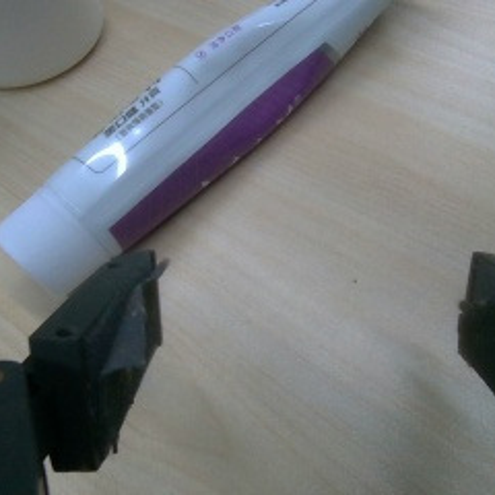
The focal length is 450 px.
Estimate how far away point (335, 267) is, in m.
0.14
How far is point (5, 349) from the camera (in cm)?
13.6
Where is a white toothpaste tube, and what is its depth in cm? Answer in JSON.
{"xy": [205, 114], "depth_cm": 14.3}
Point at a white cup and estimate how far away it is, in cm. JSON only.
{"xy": [13, 42], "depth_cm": 17.5}
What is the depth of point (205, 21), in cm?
20.8
